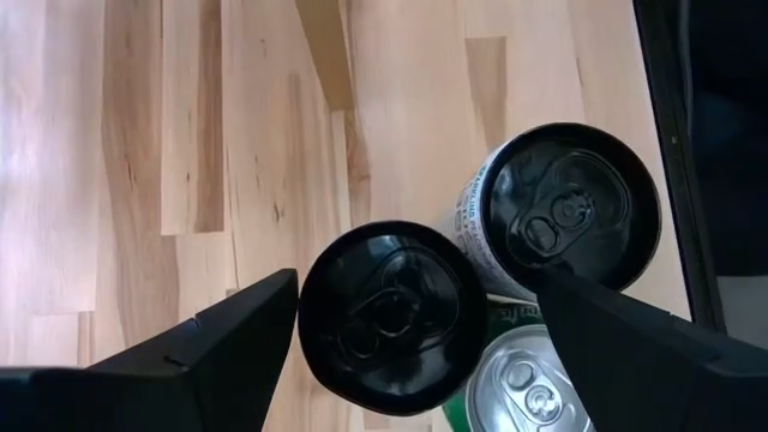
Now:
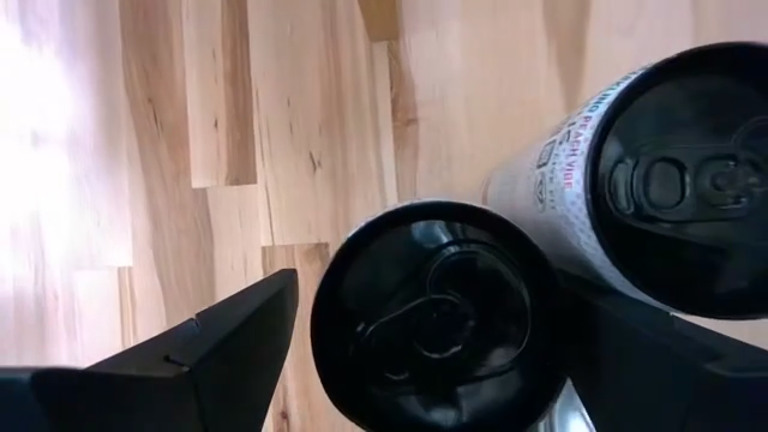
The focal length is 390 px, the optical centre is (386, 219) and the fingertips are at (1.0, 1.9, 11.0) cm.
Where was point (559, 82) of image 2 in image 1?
[486, 143]
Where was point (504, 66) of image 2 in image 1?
[441, 132]
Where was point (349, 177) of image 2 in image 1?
[309, 223]
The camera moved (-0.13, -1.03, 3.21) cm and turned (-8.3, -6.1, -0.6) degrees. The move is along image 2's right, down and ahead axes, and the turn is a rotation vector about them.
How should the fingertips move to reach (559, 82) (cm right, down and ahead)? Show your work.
Same point in image 1: (486, 143)
Lens distortion: small, but there's too little parallax to triangulate reliably
Depth ≈ 23.2 cm
Right of the camera = (x - centre x) * depth / focal length = (559 - 386) * 23.2 / 390 = 10.3 cm
Down from the camera = (y - centre y) * depth / focal length = (82 - 219) * 23.2 / 390 = -8.1 cm
From the fingertips = (right, down, depth) - fingertips = (10.3, -8.1, 23.2) - (1.0, 1.9, 11.0) = (9.3, -10.0, 12.2) cm
If I closed now, would that point be between the fingertips? no
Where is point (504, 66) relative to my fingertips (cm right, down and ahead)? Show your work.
Same point in image 1: (441, 132)
Lens distortion: small, but there's too little parallax to triangulate reliably
Depth ≈ 23.4 cm
Right of the camera = (x - centre x) * depth / focal length = (504 - 386) * 23.4 / 390 = 7.1 cm
Down from the camera = (y - centre y) * depth / focal length = (66 - 219) * 23.4 / 390 = -9.2 cm
From the fingertips = (right, down, depth) - fingertips = (7.1, -9.2, 23.4) - (1.0, 1.9, 11.0) = (6.1, -11.1, 12.4) cm
If I closed now, would that point be between the fingertips? no
